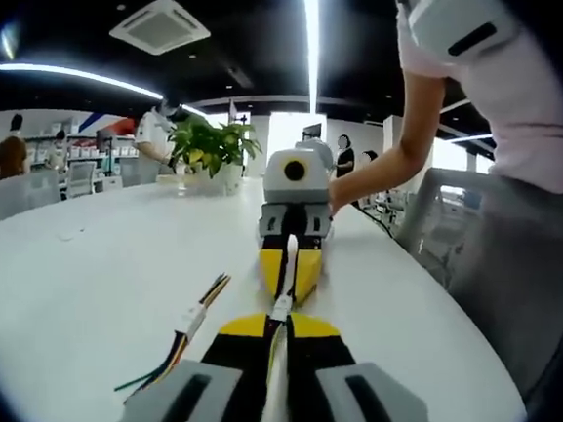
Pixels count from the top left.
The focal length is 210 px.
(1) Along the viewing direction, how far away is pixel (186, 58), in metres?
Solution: It's 2.760m away.
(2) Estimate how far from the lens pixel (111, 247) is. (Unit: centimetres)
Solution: Its depth is about 22.4cm.
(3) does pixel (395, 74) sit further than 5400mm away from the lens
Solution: no
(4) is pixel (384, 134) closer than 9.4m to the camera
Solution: yes
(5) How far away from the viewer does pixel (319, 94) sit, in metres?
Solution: Around 4.386m.
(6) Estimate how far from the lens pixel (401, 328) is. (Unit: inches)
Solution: It's 4.9in away.
